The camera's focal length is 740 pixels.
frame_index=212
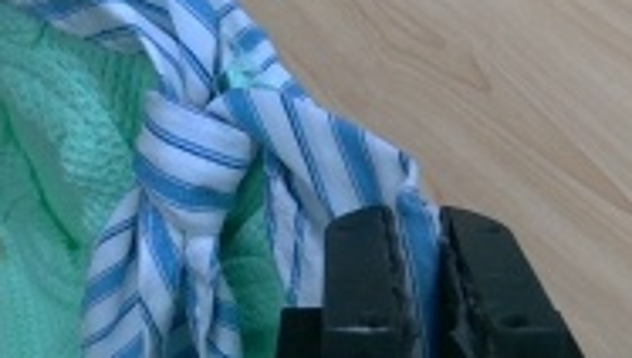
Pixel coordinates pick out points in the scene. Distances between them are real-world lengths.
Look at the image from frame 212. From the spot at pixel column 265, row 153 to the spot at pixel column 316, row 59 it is 182 mm.
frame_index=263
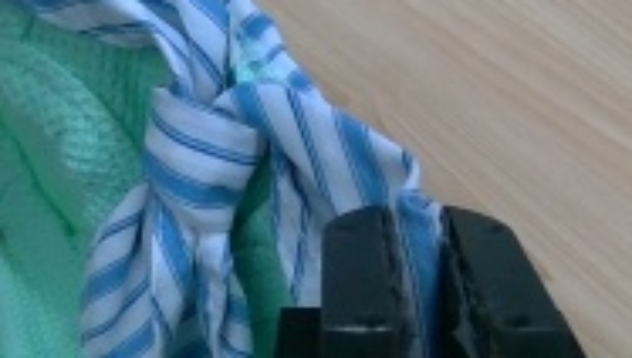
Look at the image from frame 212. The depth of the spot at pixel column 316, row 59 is 279 mm.
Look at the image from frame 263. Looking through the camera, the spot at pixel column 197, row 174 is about 101 mm away.
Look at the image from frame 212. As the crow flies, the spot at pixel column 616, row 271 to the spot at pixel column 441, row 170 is 70 mm.
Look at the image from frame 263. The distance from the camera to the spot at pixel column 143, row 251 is 115 mm.
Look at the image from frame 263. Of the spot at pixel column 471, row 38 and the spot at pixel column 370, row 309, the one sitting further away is the spot at pixel column 471, row 38.
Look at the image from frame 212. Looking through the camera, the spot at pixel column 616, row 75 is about 292 mm away.
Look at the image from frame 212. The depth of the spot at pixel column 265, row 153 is 102 mm.
